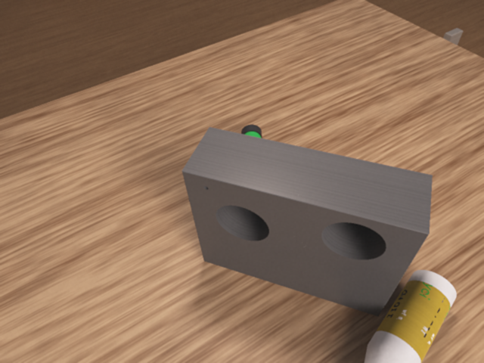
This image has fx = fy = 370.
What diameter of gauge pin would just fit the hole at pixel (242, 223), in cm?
5.3 cm

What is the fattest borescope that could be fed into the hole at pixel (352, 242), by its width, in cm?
5.1 cm

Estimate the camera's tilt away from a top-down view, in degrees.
41°

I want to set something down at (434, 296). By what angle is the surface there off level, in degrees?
10°

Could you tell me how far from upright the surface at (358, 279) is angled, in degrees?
0°

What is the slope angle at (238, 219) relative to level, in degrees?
27°

